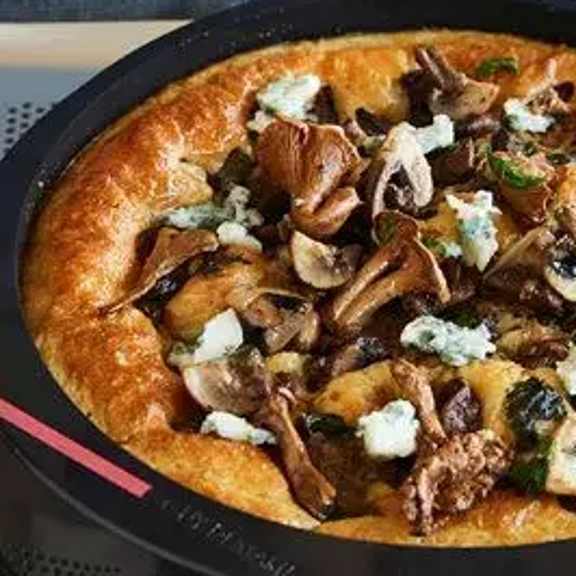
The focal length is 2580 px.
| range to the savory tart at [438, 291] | 803 mm |
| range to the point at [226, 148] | 867 mm |
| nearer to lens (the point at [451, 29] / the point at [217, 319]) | the point at [217, 319] |
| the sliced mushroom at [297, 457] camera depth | 750 mm |
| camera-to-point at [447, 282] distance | 813 mm |
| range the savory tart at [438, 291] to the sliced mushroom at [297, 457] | 84 mm |
